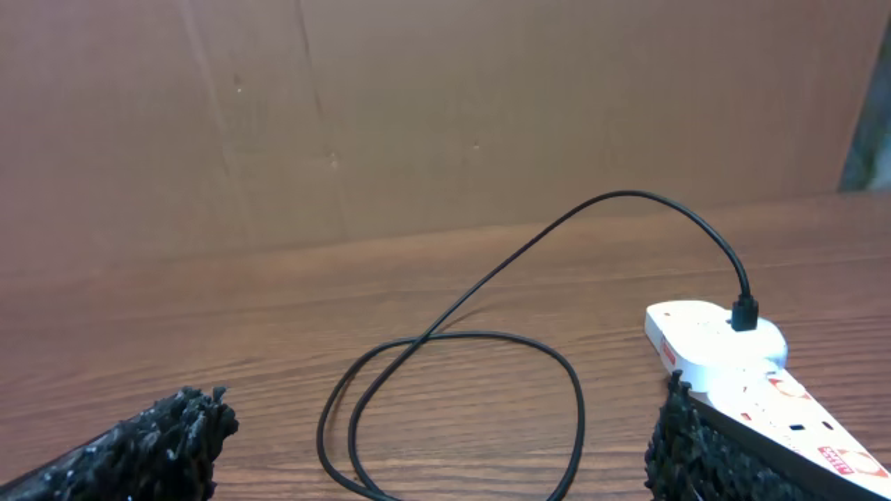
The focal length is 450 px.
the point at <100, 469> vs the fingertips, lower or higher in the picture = lower
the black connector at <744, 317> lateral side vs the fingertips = right
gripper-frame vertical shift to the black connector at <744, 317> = down by 0.086m
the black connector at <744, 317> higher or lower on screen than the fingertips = higher
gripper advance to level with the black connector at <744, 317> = 0.169m
